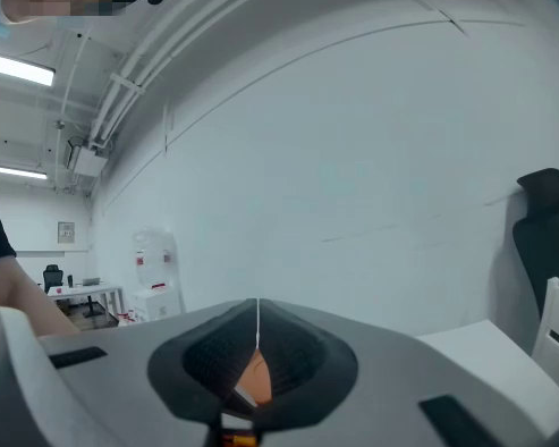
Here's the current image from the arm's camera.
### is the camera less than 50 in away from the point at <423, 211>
Yes

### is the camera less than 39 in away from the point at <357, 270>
Yes

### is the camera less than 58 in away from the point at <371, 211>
Yes

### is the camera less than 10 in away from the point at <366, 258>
No

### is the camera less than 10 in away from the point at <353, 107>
No

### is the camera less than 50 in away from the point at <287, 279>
Yes

